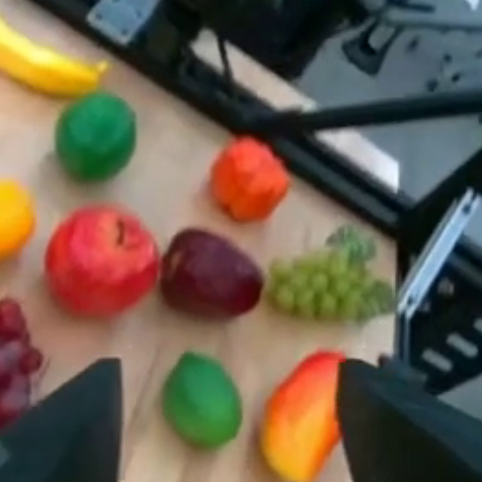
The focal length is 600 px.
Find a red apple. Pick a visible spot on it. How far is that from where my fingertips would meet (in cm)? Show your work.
Where the fingertips would meet: pixel (229, 391), depth ≈ 11.0 cm
Red apple: pixel (102, 247), depth ≈ 40.0 cm
Forward = object depth - fingertip depth = 40.0 - 11.0 = 29.0 cm
Right of the fingertips ≈ -5.8 cm
Down from the fingertips ≈ -4.6 cm
Total distance = sqrt(forward^2 + right^2 + down^2) = sqrt(29.0^2 + (-5.8)^2 + (-4.6)^2) = 29.9 cm
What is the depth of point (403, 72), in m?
3.390
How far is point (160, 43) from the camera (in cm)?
63.7
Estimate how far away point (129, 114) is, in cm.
50.6
